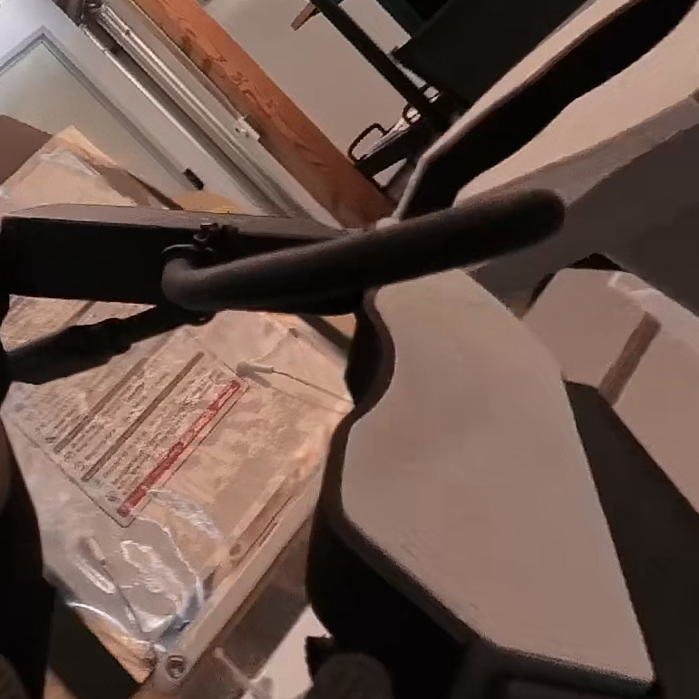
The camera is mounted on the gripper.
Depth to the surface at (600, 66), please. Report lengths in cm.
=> Close to 15.8 cm.
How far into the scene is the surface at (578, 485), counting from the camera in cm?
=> Maybe 8.6 cm.
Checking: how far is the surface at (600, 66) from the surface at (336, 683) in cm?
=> Just about 13.6 cm.
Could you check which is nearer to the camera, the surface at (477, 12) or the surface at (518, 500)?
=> Should be the surface at (518, 500).
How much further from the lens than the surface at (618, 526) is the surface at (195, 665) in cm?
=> 34.0 cm farther.
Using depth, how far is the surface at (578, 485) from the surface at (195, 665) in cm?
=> That's roughly 39.1 cm.
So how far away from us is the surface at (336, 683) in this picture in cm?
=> About 6.4 cm.
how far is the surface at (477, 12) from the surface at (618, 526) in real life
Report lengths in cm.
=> They're about 116.1 cm apart.
